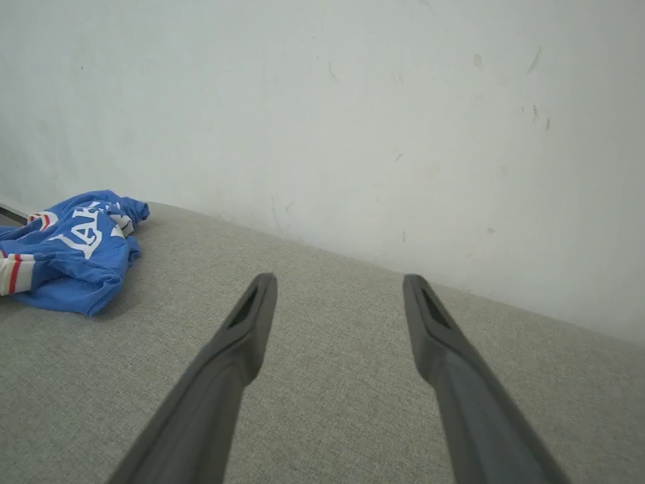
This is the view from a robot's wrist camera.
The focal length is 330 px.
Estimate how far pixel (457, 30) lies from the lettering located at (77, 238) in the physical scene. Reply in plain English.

I get 51.6 cm.

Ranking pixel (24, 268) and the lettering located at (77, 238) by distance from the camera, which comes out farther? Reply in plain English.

The lettering located at (77, 238) is more distant.

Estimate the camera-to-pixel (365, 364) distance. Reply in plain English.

It's 27.8 cm away.

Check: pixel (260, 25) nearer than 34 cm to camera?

no

